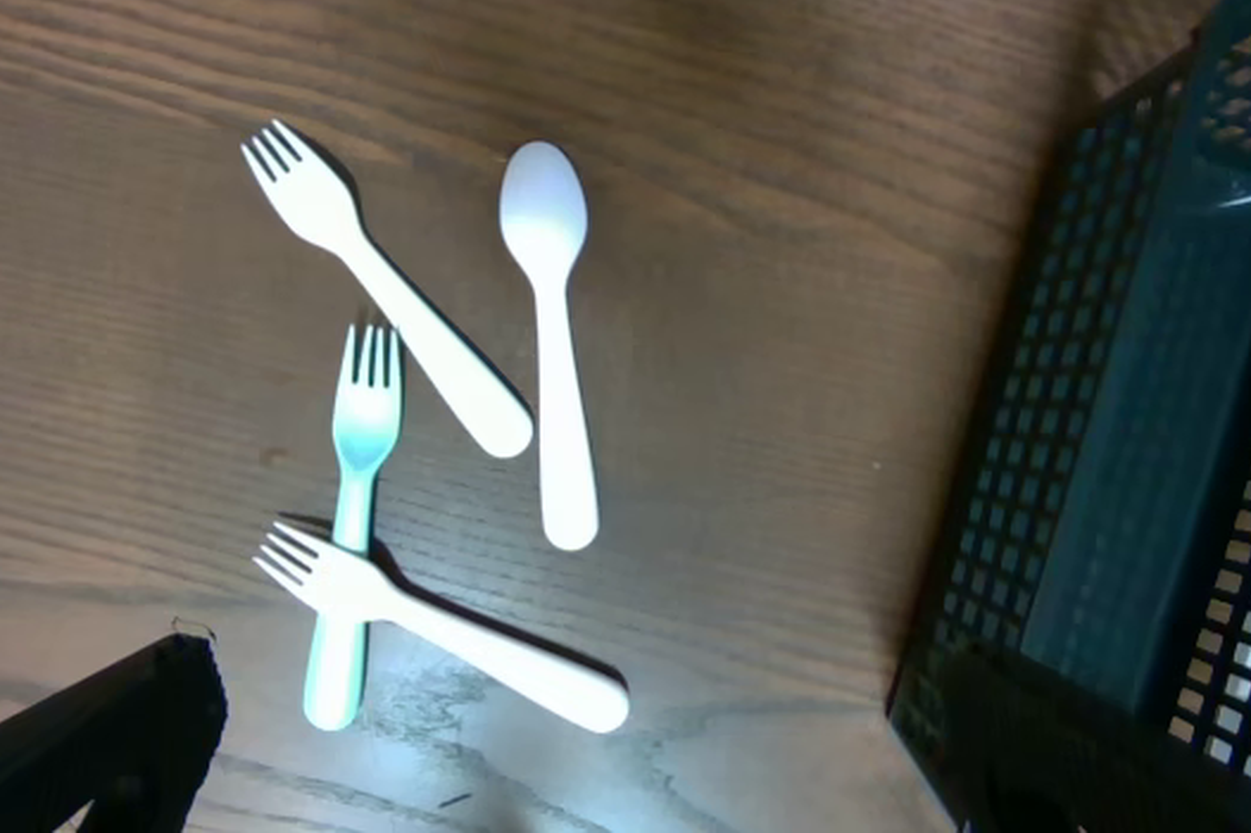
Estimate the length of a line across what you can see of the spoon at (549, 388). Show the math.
True size ≈ 15.8 cm
Edges: (540, 143), (556, 543)
Size in the image = √((556 − 540)² + (543 − 143)²) = 400 px
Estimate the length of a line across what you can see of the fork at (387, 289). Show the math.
True size ≈ 16.1 cm
Edges: (258, 134), (522, 451)
Size in the image = √((522 − 258)² + (451 − 134)²) = 413 px
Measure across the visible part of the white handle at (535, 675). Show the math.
True size ≈ 10.3 cm
Edges: (393, 615), (627, 715)
Size in the image = √((627 − 393)² + (715 − 615)²) = 254 px
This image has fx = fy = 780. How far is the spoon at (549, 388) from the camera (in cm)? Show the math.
Depth = focal length × true size / size in the image = 780 × 15.8 / 400 = 30.8 cm
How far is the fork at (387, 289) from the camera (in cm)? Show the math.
Depth = focal length × true size / size in the image = 780 × 16.1 / 413 = 30.4 cm
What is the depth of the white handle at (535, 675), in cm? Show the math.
Depth = focal length × true size / size in the image = 780 × 10.3 / 254 = 31.6 cm
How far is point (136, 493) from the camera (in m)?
0.305
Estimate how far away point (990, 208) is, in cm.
31.4
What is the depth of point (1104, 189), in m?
0.268
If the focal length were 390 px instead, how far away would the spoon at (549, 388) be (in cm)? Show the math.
Depth = focal length × true size / size in the image = 390 × 15.8 / 400 = 15.4 cm
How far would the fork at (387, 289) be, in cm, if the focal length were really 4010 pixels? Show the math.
Depth = focal length × true size / size in the image = 4010 × 16.1 / 413 = 156.3 cm
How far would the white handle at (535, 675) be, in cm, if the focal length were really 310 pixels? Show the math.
Depth = focal length × true size / size in the image = 310 × 10.3 / 254 = 12.6 cm
